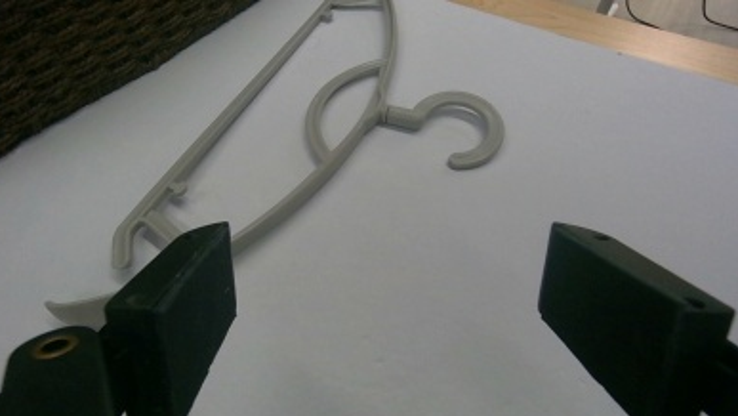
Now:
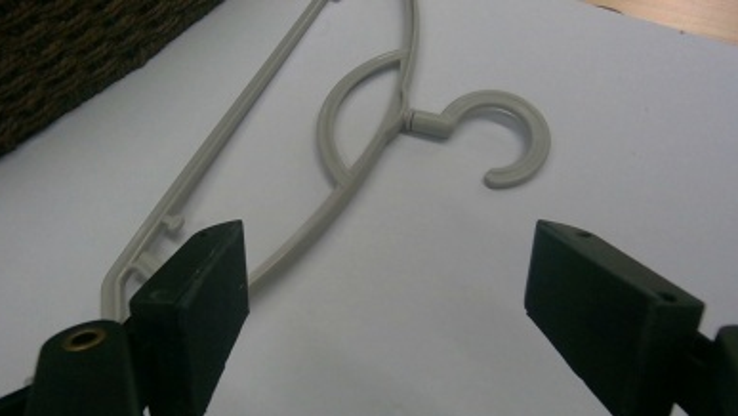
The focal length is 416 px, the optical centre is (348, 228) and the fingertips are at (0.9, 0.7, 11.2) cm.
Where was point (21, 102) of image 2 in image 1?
[51, 90]
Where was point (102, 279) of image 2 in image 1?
[113, 232]
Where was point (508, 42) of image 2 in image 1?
[472, 56]
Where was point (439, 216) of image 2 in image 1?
[408, 190]
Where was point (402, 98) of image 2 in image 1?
[380, 97]
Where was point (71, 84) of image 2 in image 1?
[94, 79]
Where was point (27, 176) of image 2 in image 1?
[50, 153]
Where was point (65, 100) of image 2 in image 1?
[88, 92]
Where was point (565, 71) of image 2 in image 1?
[519, 79]
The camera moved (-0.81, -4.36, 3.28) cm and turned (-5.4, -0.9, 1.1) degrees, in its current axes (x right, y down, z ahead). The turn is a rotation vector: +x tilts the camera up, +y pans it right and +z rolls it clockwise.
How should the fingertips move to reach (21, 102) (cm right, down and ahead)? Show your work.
In image 1: (51, 90)
Lens distortion: small
Corrected for the turn = (51, 90) rotated by (5.4, 0.9, -1.1) degrees = (47, 53)
Shift in y = 53 - 102 = -49 px
Pixels from centre = 53 - 228 = -175 px
Depth = (focal length * move down - pixels from centre * move ahead) / shift = (416 * (-4.36) - (-175) * 3.28) / (-49) = (-1813.76 - (-574)) / (-49) = -1239.76 / (-49) = 25.3 cm
Right of the camera ≈ -20.1 cm
Down from the camera ≈ -7.8 cm
From the fingertips = (right, down, depth) - fingertips = (-20.1, -7.8, 25.3) - (0.9, 0.7, 11.2) = (-21.0, -8.5, 14.1) cm
Is that point where the fingertips would close? no
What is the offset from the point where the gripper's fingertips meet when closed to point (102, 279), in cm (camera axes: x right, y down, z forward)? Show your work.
In image 1: (113, 232)
Lens distortion: small
Corrected for the turn = (113, 232) rotated by (5.4, 0.9, -1.1) degrees = (121, 197)
Shift in y = 197 - 279 = -82 px
Pixels from centre = 197 - 228 = -31 px
Depth = (focal length * move down - pixels from centre * move ahead) / shift = (416 * (-4.36) - (-31) * 3.28) / (-82) = (-1813.76 - (-101.68)) / (-82) = -1712.08 / (-82) = 20.9 cm
Right of the camera = (x - centre x) * depth / focal length = (102 - 348) * 20.9 / 416 = -12.4 cm
Down from the camera = (y - centre y) * depth / focal length = (279 - 228) * 20.9 / 416 = 2.6 cm
From the fingertips = (right, down, depth) - fingertips = (-12.4, 2.6, 20.9) - (0.9, 0.7, 11.2) = (-13.3, 1.9, 9.7) cm
Is that point where the fingertips would close? no
